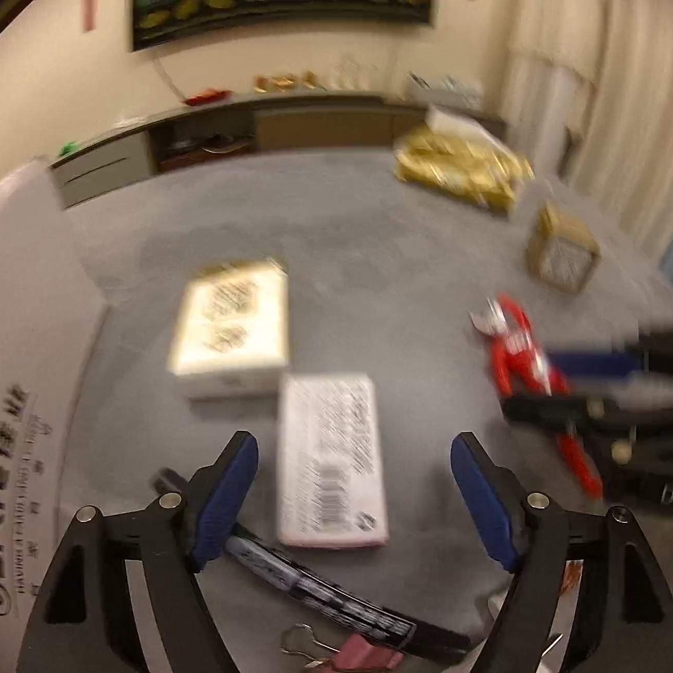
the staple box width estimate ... 4 cm
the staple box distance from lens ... 11 cm
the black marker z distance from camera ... 8 cm
